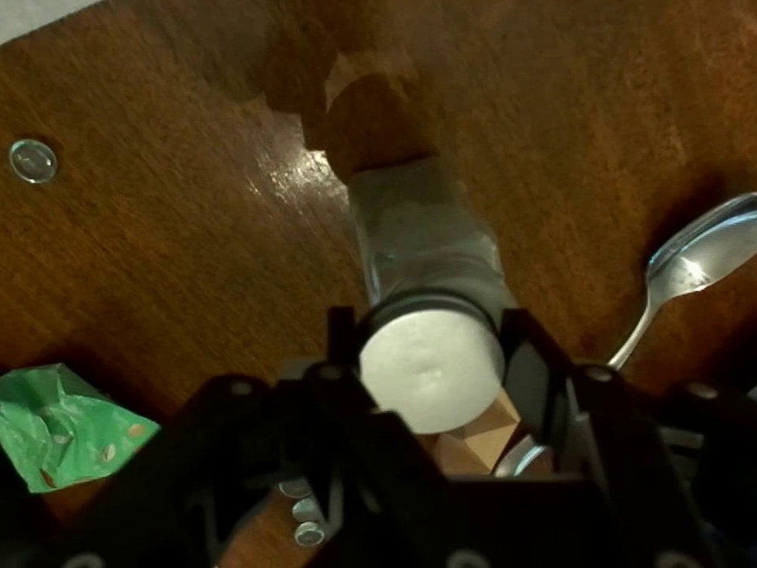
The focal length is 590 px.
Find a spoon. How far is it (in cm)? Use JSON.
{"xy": [732, 230], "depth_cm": 25.0}
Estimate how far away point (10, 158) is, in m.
0.242
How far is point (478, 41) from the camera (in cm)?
22.9
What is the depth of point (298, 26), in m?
0.224
